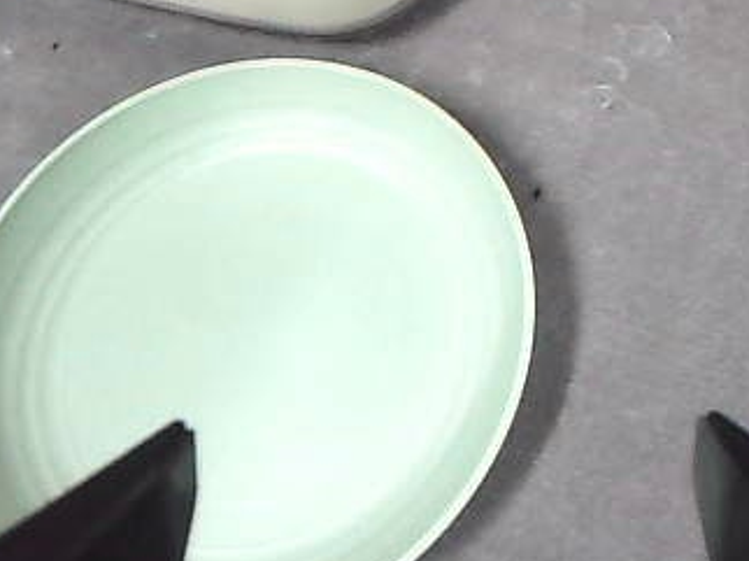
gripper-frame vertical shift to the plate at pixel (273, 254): 8.1cm down.
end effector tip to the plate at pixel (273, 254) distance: 25.6cm.
